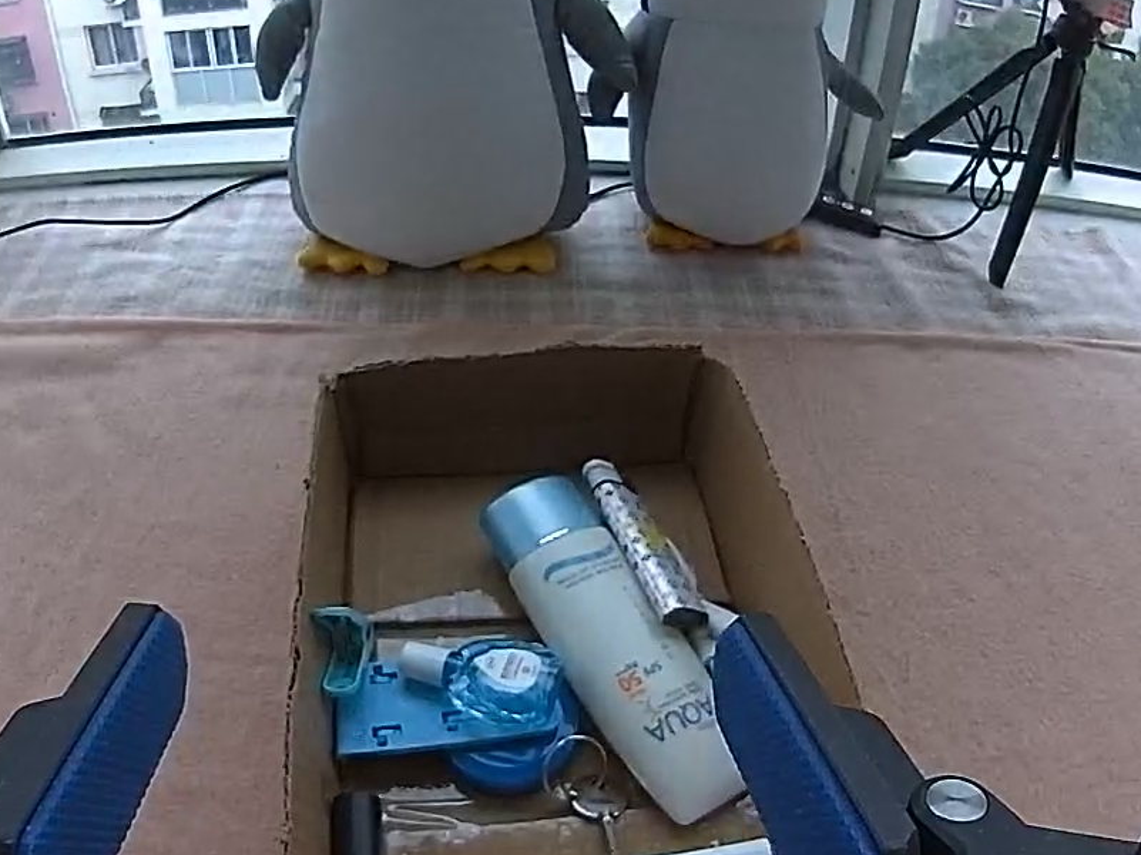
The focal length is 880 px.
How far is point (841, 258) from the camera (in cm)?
52.8
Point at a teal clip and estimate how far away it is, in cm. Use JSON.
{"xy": [342, 646], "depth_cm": 30.2}
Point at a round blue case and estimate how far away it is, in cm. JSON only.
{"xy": [513, 768], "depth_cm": 27.5}
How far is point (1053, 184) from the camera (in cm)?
58.1
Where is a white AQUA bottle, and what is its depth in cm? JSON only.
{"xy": [610, 650], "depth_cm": 29.1}
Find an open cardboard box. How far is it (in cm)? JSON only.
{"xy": [321, 736], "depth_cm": 26.8}
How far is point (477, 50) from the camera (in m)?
0.447
